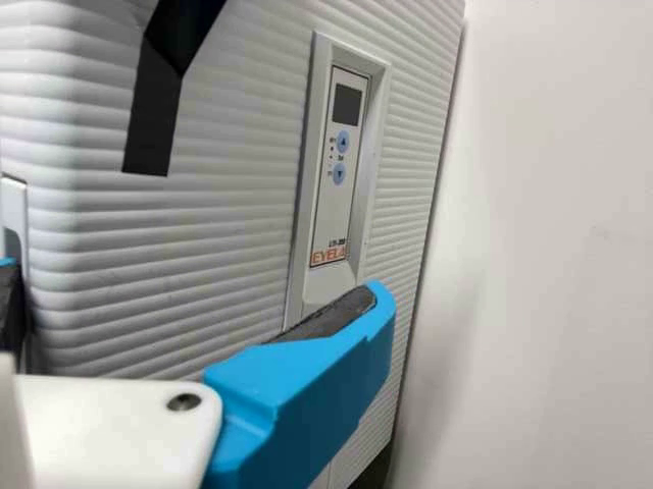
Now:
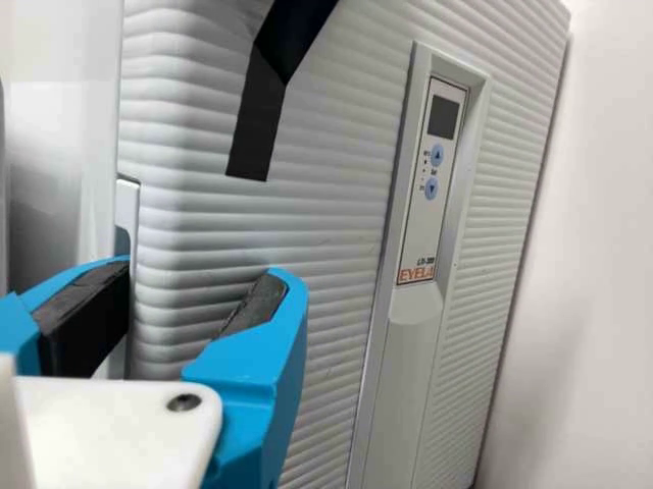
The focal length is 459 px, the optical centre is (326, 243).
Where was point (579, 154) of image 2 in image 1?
[474, 136]
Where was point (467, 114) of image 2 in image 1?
[370, 101]
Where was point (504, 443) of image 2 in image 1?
[417, 402]
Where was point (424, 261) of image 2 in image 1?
[336, 243]
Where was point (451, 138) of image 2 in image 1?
[355, 124]
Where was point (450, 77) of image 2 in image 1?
[352, 66]
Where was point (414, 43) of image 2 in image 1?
[314, 33]
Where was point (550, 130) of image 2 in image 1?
[449, 114]
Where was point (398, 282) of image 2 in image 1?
[311, 265]
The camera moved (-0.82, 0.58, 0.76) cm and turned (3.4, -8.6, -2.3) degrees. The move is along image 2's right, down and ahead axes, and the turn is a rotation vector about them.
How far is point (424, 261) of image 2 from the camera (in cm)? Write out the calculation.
Match in image 1: (336, 243)
Lens distortion: small
With the camera's turn undone = (336, 243) rotated by (-3.4, 8.6, 2.3) degrees = (405, 272)
Parallax in x = 405 − 424 = -19 px
Pixels from centre = 405 − 326 = 79 px
Depth = (focal length × move right − pixels from centre × move ahead) / parallax = (459 × (-0.82) − 79 × 0.76) / (-19) = (-376.38 − 60.04) / (-19) = -436.42 / (-19) = 23.0 cm
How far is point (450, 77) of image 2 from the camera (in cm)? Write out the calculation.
Match in image 1: (352, 66)
Lens distortion: small
With the camera's turn undone = (352, 66) rotated by (-3.4, 8.6, 2.3) degrees = (428, 96)
Parallax in x = 428 − 450 = -22 px
Pixels from centre = 428 − 326 = 102 px
Depth = (focal length × move right − pixels from centre × move ahead) / parallax = (459 × (-0.82) − 102 × 0.76) / (-22) = (-376.38 − 77.52) / (-22) = -453.9 / (-22) = 20.6 cm
